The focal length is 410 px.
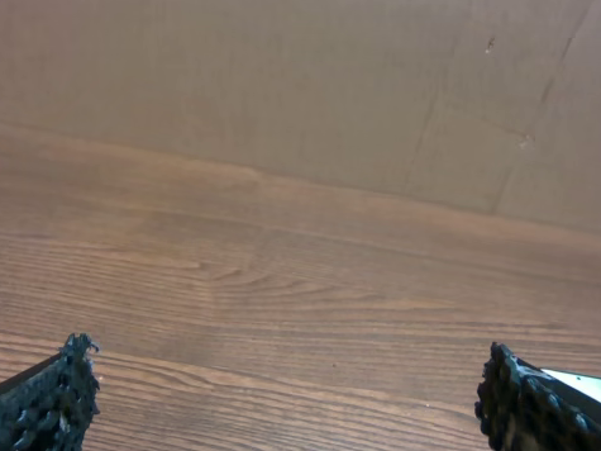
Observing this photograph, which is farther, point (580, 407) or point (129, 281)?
point (129, 281)

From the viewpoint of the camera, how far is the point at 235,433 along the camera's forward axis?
25.7 centimetres

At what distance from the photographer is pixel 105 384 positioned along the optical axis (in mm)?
270

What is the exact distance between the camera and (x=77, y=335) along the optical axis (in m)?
0.300

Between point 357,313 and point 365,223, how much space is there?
0.180 metres

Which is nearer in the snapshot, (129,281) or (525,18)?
(129,281)

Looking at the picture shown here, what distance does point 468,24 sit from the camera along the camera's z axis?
0.527 meters

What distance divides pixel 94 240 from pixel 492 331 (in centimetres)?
39.8

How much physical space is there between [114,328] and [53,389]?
0.836 ft

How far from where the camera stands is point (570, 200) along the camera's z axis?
0.635 m

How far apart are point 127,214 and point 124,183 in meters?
0.081

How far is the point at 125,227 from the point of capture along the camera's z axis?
43.2cm

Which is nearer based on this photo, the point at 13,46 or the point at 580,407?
the point at 580,407

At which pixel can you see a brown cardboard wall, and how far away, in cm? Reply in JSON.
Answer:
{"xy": [266, 85], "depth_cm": 57.0}

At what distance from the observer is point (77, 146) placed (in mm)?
581

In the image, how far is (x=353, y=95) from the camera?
57.2cm

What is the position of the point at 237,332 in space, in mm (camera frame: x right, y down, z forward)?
(-51, 87, 332)

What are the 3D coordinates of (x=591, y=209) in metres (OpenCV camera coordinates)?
(0.452, -0.025, 0.641)
